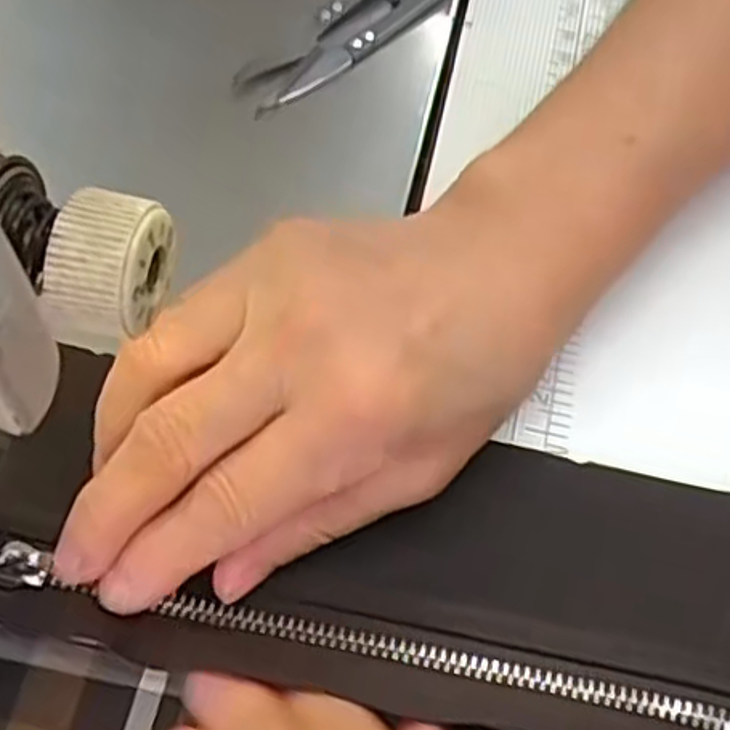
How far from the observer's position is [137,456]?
0.687ft

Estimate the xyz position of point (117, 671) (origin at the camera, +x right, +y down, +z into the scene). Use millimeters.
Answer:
(-57, 71, 229)

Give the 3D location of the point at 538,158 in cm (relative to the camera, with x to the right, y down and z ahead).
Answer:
(4.6, -5.5, 24.3)

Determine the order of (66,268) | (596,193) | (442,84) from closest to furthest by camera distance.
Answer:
(66,268) → (596,193) → (442,84)

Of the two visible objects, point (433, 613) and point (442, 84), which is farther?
point (442, 84)

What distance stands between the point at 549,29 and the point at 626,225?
0.100m

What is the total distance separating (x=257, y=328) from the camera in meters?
0.209

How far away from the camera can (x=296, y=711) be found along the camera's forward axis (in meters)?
0.213

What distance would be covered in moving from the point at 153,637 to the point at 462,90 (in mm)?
188

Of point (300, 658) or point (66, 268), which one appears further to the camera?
point (300, 658)

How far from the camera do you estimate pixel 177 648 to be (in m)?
0.225

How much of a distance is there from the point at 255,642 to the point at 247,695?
13 millimetres

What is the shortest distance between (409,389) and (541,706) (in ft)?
0.260

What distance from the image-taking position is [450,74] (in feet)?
1.006

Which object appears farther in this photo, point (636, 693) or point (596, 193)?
point (596, 193)

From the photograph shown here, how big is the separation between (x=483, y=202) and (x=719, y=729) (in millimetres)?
136

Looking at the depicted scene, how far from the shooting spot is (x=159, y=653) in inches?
8.86

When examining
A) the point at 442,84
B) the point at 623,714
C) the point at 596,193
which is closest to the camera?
the point at 623,714

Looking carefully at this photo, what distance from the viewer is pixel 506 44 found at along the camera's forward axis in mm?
305

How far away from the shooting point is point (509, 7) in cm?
31.3

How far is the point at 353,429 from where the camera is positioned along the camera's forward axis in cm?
19.7

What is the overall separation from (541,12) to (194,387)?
19.0 cm

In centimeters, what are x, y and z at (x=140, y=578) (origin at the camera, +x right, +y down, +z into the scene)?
(-5.1, 4.9, 22.3)
